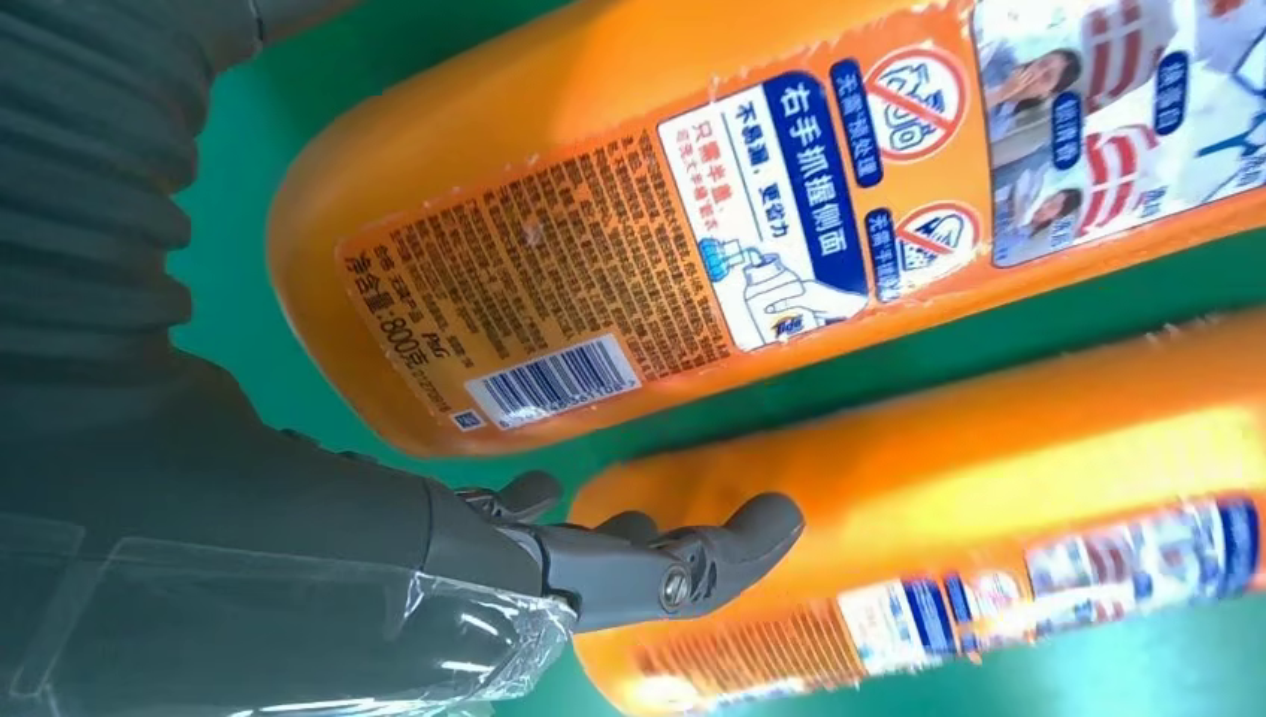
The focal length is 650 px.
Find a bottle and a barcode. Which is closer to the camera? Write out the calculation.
Bottle: pixel (1030, 499), depth ≈ 15.8 cm
Barcode: pixel (582, 374), depth ≈ 12.7 cm
Compare the depths: 12.7 < 15.8
Closer to the camera: barcode
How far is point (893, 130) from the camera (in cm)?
10.1
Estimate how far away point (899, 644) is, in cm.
17.2
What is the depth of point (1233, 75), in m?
0.095
